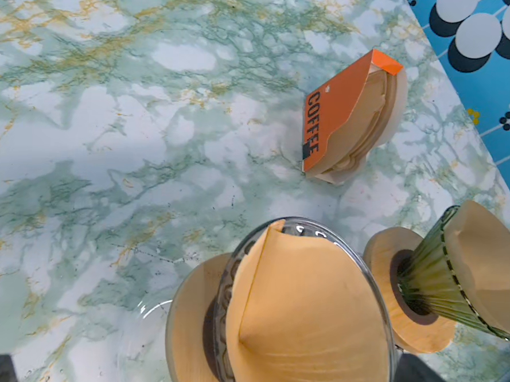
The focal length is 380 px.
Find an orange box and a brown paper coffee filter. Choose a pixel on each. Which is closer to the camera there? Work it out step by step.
Orange box: at (345, 116), depth ~ 44.0 cm
Brown paper coffee filter: at (303, 317), depth ~ 22.9 cm
Depths: 22.9 < 44.0
Closer: brown paper coffee filter
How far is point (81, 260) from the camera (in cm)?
33.7
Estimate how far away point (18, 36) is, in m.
0.394
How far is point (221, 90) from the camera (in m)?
0.482
